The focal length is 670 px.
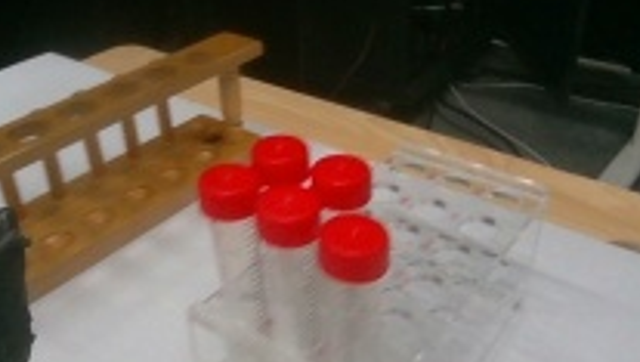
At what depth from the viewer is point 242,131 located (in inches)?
18.55

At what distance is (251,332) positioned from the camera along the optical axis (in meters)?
0.23

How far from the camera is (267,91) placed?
2.049 feet

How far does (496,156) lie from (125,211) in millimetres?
284

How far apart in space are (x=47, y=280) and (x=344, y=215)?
223 millimetres

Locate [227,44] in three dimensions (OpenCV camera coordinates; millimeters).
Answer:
(-61, -89, 440)

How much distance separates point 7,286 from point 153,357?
0.25 m

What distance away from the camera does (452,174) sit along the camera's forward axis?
12.87 inches

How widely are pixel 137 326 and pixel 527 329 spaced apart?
7.73 inches

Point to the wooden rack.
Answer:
(78, 159)

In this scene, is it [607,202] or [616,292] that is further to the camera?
[607,202]

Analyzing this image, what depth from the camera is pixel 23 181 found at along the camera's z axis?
456mm

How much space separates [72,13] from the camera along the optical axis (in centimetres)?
144.4

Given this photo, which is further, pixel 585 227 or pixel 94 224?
pixel 585 227

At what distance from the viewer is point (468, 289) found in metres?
0.26

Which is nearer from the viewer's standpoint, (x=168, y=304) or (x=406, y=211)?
(x=406, y=211)

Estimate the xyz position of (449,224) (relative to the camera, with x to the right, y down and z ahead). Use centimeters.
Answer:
(5.6, 1.9, 29.6)

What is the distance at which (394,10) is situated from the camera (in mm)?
1640
